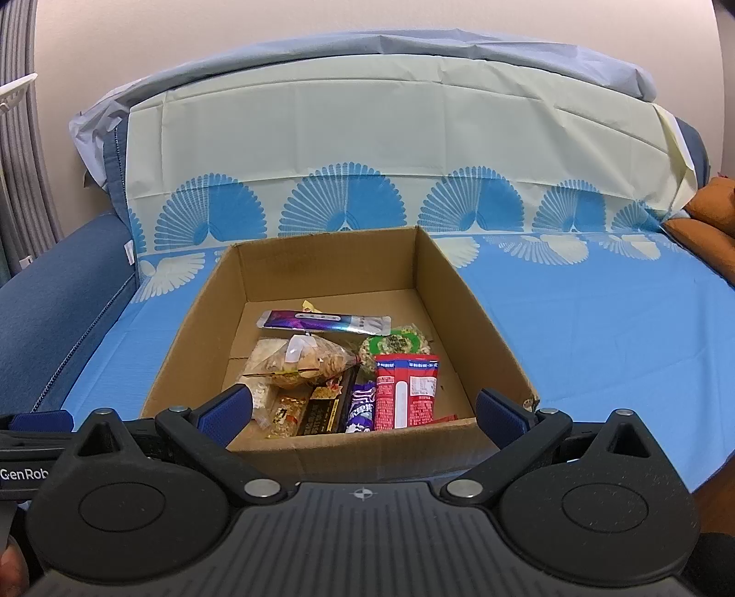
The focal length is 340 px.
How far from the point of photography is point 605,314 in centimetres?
48.1

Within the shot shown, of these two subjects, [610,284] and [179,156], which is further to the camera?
[179,156]

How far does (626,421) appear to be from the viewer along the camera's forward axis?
0.07 metres

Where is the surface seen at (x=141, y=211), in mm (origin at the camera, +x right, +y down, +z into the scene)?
(-506, -219, 636)

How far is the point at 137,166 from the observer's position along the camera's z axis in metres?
0.60

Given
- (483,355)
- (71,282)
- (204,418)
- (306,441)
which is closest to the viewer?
(204,418)

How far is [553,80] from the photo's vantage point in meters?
0.64

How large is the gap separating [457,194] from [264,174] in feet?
1.39

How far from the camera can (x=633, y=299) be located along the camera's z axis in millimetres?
509

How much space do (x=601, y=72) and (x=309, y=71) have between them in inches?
32.71

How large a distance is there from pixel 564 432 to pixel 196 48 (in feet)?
3.33

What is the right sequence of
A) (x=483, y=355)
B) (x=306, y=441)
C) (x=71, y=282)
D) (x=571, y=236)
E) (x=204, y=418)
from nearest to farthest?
(x=204, y=418) → (x=306, y=441) → (x=483, y=355) → (x=71, y=282) → (x=571, y=236)

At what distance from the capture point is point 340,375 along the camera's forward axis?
0.34 meters

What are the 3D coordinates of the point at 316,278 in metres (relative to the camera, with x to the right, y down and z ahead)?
(-0.071, -0.044, 0.508)

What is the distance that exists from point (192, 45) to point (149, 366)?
31.62 inches

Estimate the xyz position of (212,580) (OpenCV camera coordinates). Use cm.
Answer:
(-2.1, 3.7, 3.2)

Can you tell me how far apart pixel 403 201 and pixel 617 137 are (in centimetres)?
68.2

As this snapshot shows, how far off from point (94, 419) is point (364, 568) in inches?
3.18

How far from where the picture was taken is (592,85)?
25.28 inches

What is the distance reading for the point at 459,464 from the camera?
0.717 feet

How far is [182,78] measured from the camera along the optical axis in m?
0.57

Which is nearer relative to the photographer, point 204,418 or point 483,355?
point 204,418

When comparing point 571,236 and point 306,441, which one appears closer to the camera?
point 306,441
